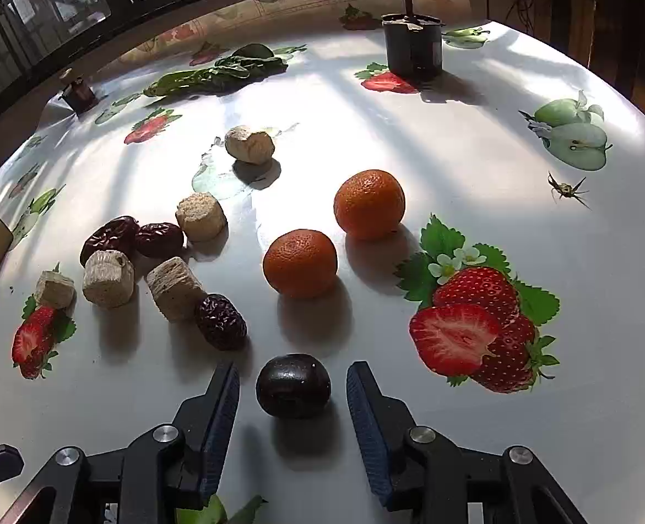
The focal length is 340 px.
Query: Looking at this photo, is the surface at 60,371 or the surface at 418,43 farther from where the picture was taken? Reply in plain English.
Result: Of the surface at 60,371 and the surface at 418,43, the more distant from the viewpoint is the surface at 418,43.
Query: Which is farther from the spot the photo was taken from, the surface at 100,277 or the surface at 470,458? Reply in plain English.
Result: Of the surface at 100,277 and the surface at 470,458, the more remote from the camera is the surface at 100,277.
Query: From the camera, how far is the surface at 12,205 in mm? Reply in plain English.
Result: From the lens, the surface at 12,205 is about 314 mm away.
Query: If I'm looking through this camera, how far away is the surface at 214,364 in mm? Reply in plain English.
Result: The camera depth at the surface at 214,364 is 139 mm.
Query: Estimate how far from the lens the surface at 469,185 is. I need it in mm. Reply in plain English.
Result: The range from the camera to the surface at 469,185 is 183 mm.
